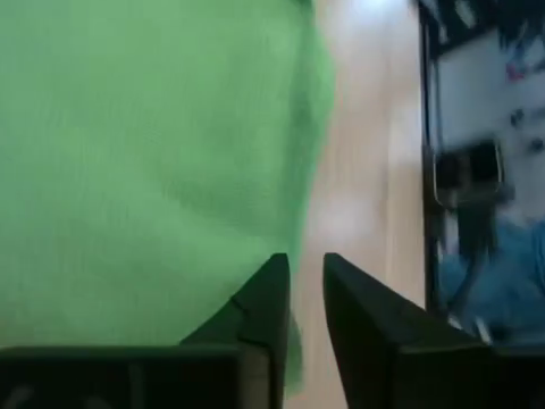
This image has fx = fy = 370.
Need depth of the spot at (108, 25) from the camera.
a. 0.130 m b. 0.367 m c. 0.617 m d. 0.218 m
a. 0.130 m
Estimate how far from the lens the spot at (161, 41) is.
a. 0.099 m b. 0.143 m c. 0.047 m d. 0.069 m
b. 0.143 m
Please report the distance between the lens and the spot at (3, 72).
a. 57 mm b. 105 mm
b. 105 mm
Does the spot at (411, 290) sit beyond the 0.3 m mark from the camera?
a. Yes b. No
b. No
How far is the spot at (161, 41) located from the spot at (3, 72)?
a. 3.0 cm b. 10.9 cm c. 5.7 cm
c. 5.7 cm
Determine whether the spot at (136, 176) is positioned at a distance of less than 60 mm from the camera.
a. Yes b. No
b. No
